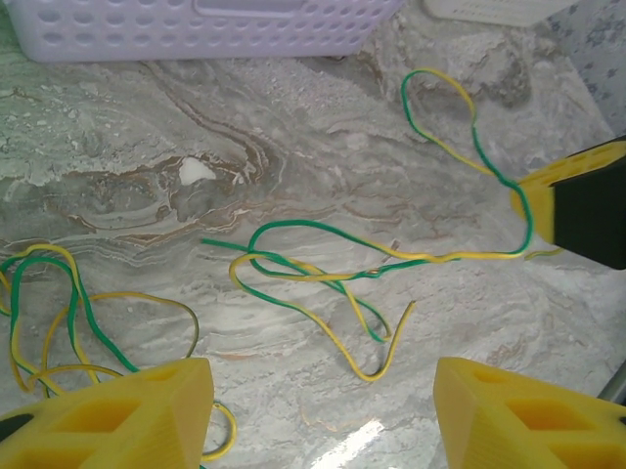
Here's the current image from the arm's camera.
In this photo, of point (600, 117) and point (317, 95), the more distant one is point (600, 117).
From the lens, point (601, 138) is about 51.0 cm away.
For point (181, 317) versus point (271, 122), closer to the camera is point (181, 317).
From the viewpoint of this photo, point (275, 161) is 26.5 cm away.
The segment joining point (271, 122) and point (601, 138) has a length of 48.0 cm.
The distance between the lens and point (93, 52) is 21.7 cm.
